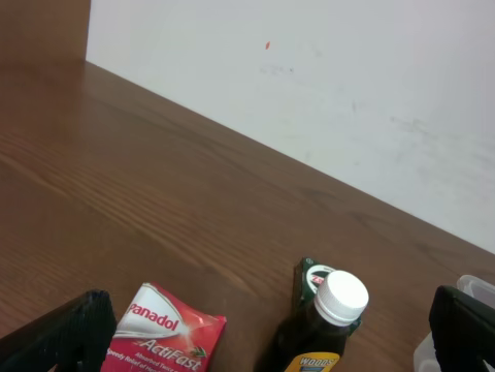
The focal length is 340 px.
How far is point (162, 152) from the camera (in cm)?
48.5
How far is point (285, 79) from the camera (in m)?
0.57
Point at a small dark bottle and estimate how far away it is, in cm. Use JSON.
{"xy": [306, 346], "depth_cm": 21.7}
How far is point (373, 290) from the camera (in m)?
0.39
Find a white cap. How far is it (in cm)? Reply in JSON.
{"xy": [342, 298], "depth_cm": 20.3}
